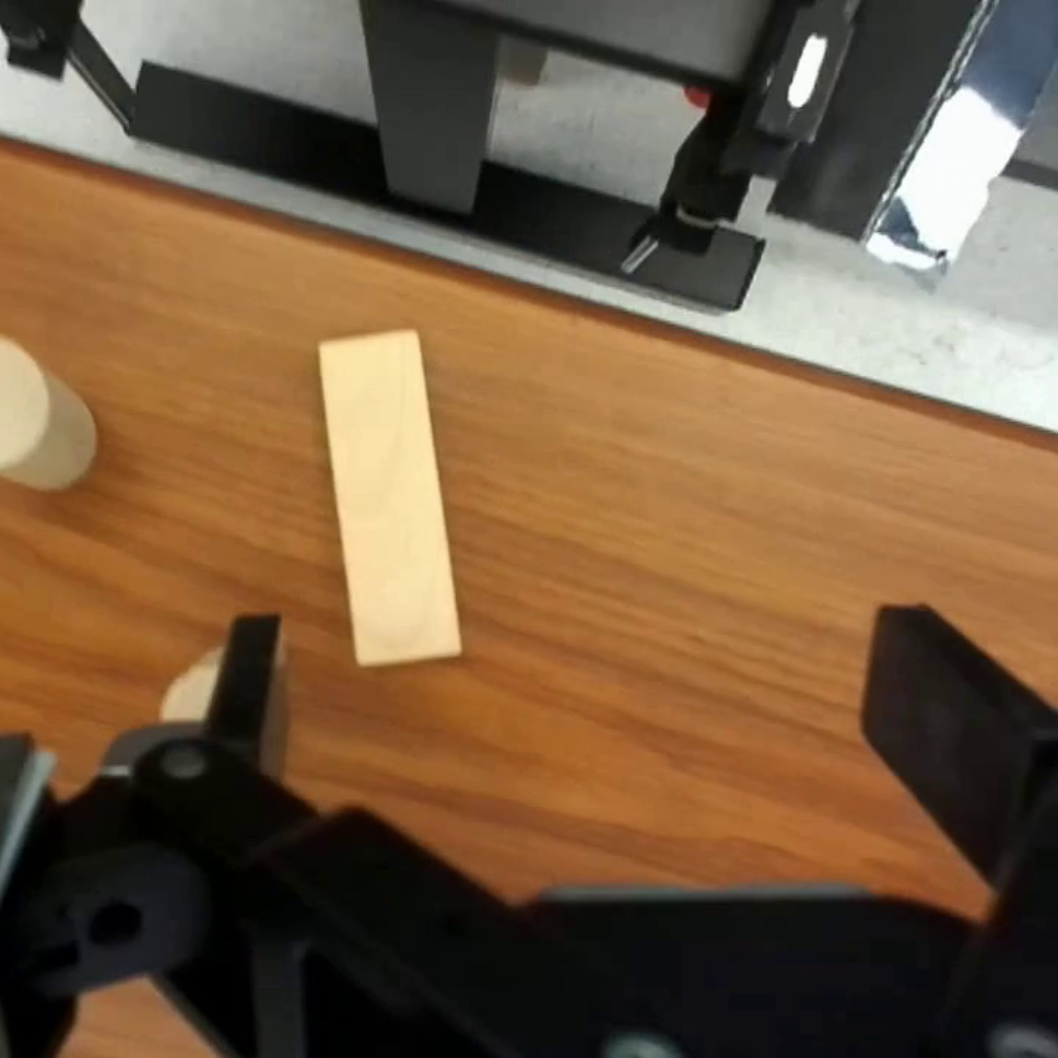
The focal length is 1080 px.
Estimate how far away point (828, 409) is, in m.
0.318
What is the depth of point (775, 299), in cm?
106.2
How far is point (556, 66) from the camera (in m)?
1.008
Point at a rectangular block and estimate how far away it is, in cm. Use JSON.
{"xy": [382, 457], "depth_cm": 31.7}
